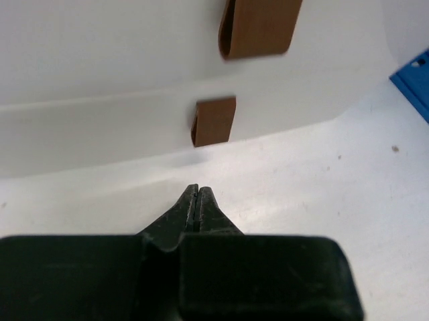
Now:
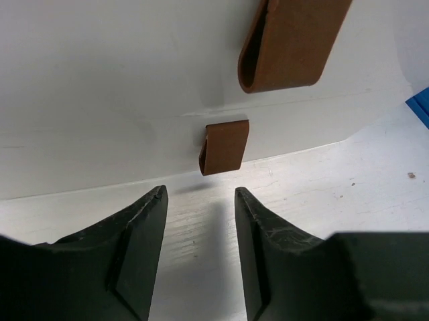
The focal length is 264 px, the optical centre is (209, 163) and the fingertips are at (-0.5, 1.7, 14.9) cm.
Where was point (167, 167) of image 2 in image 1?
[164, 145]
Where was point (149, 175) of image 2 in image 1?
[148, 153]
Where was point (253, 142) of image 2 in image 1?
[242, 120]
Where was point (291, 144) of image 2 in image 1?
[280, 121]
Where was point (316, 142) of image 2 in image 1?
[303, 120]
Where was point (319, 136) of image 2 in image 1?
[306, 113]
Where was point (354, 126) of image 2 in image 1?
[339, 102]
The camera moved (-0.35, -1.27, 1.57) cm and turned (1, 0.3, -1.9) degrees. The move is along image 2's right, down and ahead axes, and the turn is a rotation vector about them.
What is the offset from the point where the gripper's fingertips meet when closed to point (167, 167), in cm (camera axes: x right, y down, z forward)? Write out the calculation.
Same point in image 1: (164, 145)
Lens distortion: small
Corrected for the turn = (164, 145) rotated by (-1, -0.3, 1.9) degrees = (163, 148)
Disparity in y = 148 − 167 = -19 px
Pixels from centre = 148 − 163 = -15 px
Depth = (focal length × move down − pixels from centre × move ahead) / disparity = (264 × (-1.27) − (-15) × 1.57) / (-19) = (-335.28 − (-23.55)) / (-19) = -311.73 / (-19) = 16.4 cm
Right of the camera = (x − centre x) × depth / focal length = (167 − 209) × 16.4 / 264 = -2.6 cm
Down from the camera = (y − centre y) × depth / focal length = (167 − 163) × 16.4 / 264 = 0.2 cm
Offset = (right, down, depth) − fingertips = (-2.6, 0.2, 16.4) − (-0.5, 1.7, 14.9) = (-2.1, -1.5, 1.5) cm
Between the fingers? no
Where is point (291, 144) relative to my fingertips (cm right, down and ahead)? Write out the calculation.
Same point in image 1: (280, 121)
Lens distortion: small
Corrected for the turn = (280, 121) rotated by (-1, -0.3, 1.9) degrees = (280, 128)
Disparity in y = 128 − 144 = -16 px
Pixels from centre = 128 − 163 = -35 px
Depth = (focal length × move down − pixels from centre × move ahead) / disparity = (264 × (-1.27) − (-35) × 1.57) / (-16) = (-335.28 − (-54.95)) / (-16) = -280.33 / (-16) = 17.5 cm
Right of the camera = (x − centre x) × depth / focal length = (291 − 209) × 17.5 / 264 = 5.4 cm
Down from the camera = (y − centre y) × depth / focal length = (144 − 163) × 17.5 / 264 = -1.3 cm
Offset = (right, down, depth) − fingertips = (5.4, -1.3, 17.5) − (-0.5, 1.7, 14.9) = (5.9, -3.0, 2.6) cm
Between the fingers? no
